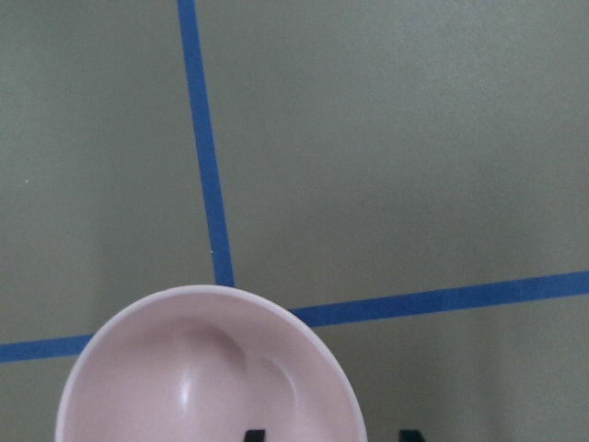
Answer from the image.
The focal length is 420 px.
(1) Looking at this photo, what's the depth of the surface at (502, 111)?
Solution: 8.0 inches
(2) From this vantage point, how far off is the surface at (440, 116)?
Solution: 8.2 inches
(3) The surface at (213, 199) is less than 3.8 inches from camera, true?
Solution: nope
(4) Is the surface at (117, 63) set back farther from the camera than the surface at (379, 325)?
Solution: yep
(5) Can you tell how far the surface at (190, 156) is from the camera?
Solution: 9.0 inches
